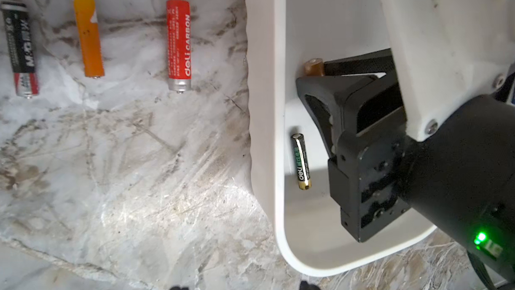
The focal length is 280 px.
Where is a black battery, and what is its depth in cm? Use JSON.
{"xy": [301, 161], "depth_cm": 22.1}
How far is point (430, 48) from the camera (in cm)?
10.8
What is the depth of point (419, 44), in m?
0.106
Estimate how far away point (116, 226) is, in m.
0.191
